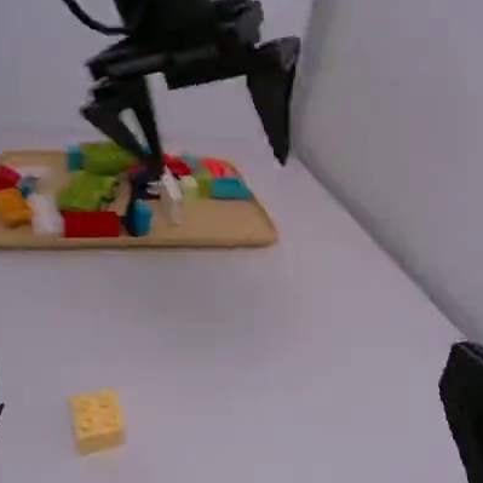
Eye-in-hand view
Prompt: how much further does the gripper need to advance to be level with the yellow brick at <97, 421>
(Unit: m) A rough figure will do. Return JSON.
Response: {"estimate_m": 0.17}

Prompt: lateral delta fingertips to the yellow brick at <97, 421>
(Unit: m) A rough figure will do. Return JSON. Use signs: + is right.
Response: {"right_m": -0.09}

